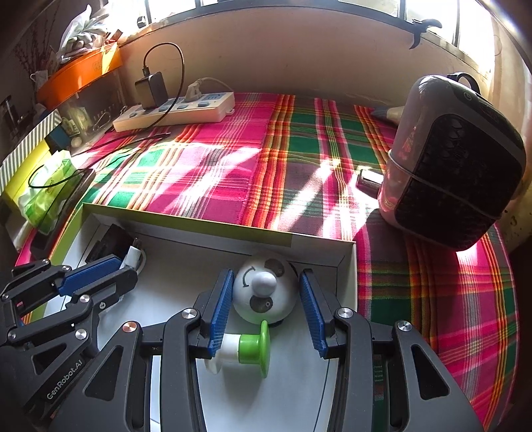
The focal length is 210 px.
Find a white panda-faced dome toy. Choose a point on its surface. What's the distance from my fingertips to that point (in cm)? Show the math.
Where the fingertips would meet: at (265, 279), depth ≈ 12.9 cm
White panda-faced dome toy: at (263, 289), depth ≈ 10.6 cm
Ahead = object depth − fingertip depth = 10.6 − 12.9 = -2.3 cm
Right of the fingertips ≈ -0.2 cm
Down from the fingertips ≈ -0.1 cm
Distance = √(ahead² + right² + down²) = √((-2.3)² + (-0.2)² + (-0.1)²) = 2.3 cm
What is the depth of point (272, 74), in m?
0.335
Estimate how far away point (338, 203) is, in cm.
17.3
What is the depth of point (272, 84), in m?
0.352
